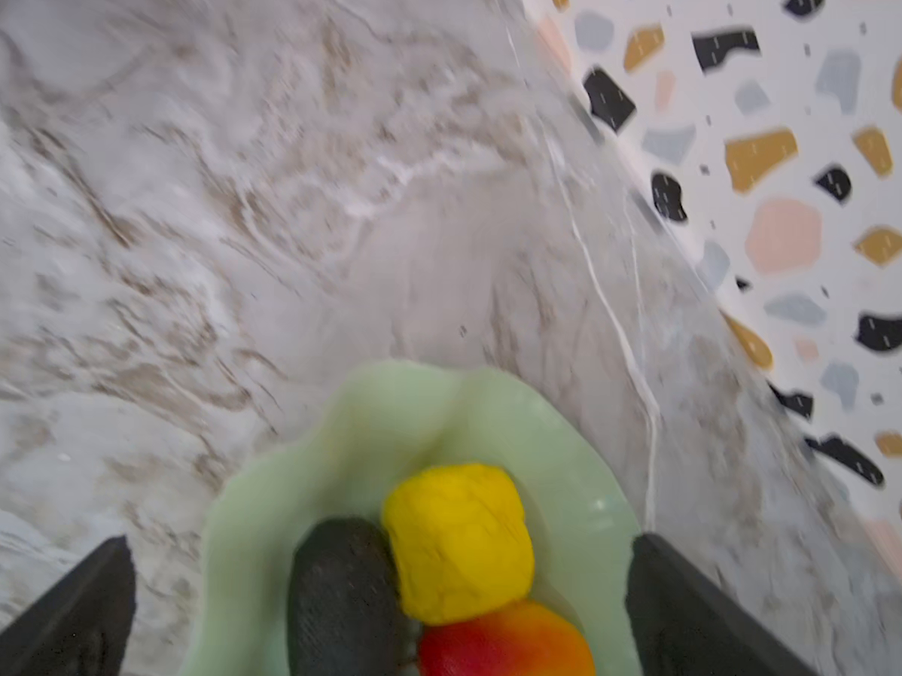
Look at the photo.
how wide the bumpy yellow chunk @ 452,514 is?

60 mm

